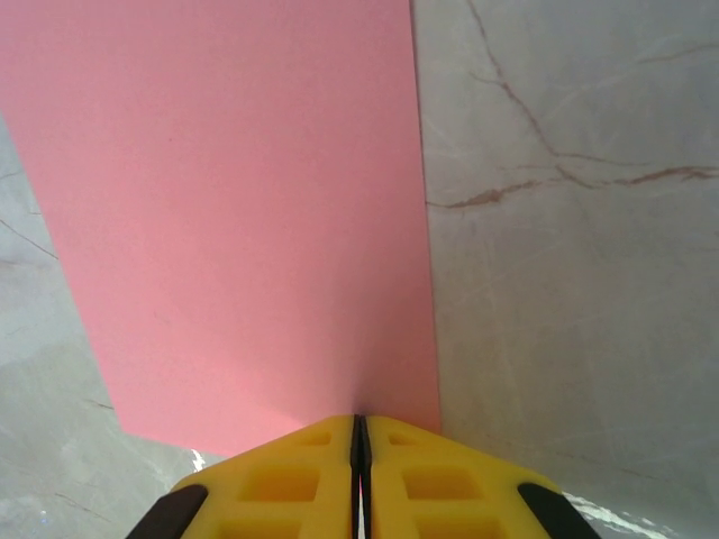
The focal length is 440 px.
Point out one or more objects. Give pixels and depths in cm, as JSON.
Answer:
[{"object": "pink paper", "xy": [247, 202], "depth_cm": 8.3}]

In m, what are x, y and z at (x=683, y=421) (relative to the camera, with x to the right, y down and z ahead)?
(0.049, 0.022, 0.065)

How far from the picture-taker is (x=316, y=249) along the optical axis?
0.08 meters

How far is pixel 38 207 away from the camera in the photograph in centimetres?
11.2

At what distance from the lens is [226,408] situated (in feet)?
0.36

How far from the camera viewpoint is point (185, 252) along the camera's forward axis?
95 millimetres

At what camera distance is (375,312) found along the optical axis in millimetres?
80

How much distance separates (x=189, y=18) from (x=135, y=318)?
7.2 cm

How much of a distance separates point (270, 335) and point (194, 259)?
2.3 centimetres

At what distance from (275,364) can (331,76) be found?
2.32 inches

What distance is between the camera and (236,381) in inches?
4.07

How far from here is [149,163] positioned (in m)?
0.09

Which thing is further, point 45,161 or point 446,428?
point 45,161

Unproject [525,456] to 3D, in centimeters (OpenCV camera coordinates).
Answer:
(3.1, 3.3, 7.8)

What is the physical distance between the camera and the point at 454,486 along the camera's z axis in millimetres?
69

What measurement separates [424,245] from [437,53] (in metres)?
0.03

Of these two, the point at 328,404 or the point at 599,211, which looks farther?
the point at 328,404

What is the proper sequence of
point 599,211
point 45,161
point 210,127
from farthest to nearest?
point 45,161 > point 210,127 > point 599,211
